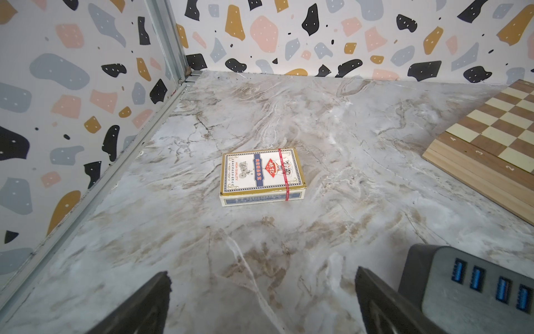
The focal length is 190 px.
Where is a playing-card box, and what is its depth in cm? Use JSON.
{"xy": [260, 176], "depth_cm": 20.5}
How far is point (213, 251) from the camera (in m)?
0.174
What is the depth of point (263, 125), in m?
0.292
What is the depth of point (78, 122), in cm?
25.4
